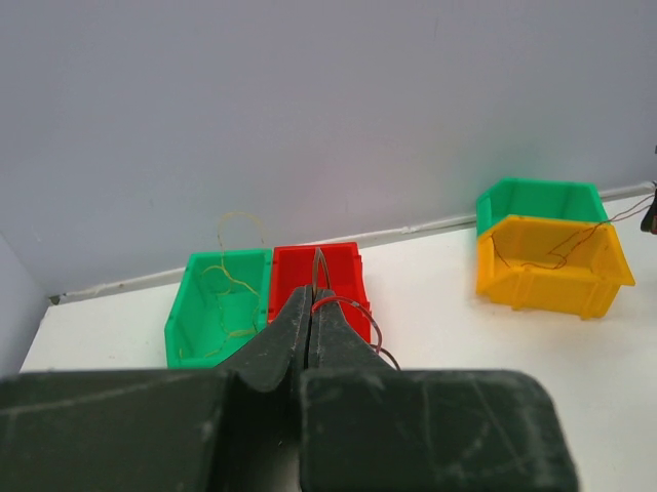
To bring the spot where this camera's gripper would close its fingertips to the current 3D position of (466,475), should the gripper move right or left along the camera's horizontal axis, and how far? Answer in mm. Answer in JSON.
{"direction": "right", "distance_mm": 16}

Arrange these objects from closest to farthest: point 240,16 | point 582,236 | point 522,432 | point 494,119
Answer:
point 522,432 < point 240,16 < point 582,236 < point 494,119

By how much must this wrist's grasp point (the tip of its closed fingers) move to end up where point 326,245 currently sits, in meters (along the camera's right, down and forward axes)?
(0.000, -0.025, 0.422)

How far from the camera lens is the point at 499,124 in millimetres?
650

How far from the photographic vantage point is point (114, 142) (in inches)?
21.19

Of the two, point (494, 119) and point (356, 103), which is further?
point (494, 119)

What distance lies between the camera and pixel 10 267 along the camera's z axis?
583 mm

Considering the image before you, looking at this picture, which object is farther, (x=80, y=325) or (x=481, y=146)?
(x=481, y=146)

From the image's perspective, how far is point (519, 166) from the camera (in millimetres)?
713

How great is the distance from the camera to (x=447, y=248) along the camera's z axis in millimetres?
674

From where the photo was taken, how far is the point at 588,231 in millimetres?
570

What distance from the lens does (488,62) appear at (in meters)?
0.581

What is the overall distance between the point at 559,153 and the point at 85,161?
0.766m

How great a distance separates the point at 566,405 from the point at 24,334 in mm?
731

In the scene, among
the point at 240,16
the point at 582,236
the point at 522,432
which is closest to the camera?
the point at 522,432

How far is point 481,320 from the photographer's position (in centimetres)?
54.9

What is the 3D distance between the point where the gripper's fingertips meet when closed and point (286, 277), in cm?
44.0

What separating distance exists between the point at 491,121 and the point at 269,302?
457 millimetres

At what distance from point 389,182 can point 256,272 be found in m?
0.268

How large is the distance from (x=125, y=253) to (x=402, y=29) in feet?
1.757

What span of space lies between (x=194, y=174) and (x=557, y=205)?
0.599 meters

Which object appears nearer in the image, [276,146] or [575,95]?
[276,146]

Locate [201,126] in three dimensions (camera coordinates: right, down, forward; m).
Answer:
(-0.178, -0.173, 0.550)

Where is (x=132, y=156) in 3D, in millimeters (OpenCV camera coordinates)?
(-276, -133, 555)

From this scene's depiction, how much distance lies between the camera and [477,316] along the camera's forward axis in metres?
0.555

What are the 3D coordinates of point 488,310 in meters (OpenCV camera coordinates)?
(0.220, 0.082, 0.563)

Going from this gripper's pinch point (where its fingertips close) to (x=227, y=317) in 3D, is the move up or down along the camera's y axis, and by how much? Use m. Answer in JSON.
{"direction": "down", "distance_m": 0.078}
